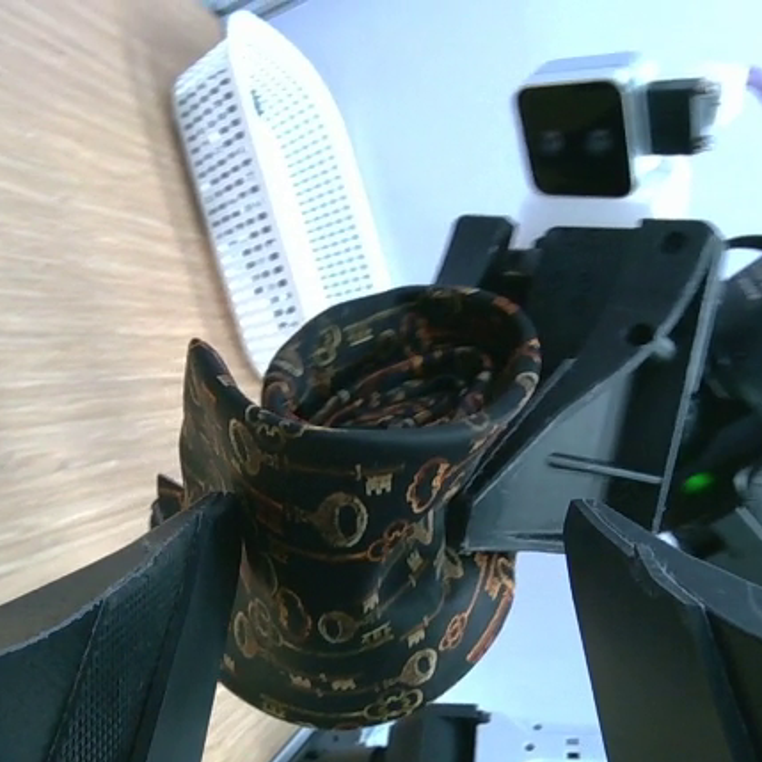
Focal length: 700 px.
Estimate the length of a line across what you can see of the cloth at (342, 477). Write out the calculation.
Real size ≈ 10.1 cm
Endpoints: (314, 725), (363, 299)
Apparent size = sqrt((363 - 314)^2 + (725 - 299)^2) = 429 px
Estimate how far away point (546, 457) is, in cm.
17.8
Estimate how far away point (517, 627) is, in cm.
81.3
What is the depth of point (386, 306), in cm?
17.9
